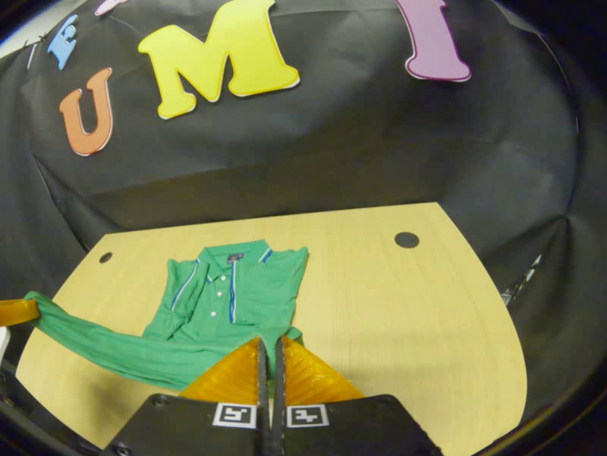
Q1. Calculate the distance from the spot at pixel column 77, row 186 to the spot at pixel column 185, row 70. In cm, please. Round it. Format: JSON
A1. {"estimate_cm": 62}

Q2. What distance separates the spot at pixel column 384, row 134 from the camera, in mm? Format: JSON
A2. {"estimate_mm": 480}

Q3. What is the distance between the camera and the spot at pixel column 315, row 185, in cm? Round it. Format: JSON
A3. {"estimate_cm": 58}

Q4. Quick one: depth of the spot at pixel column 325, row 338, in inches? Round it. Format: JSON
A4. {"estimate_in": 13}

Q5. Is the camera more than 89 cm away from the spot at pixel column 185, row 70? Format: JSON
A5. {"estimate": false}

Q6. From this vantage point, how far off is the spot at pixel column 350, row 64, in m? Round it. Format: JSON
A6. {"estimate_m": 0.38}

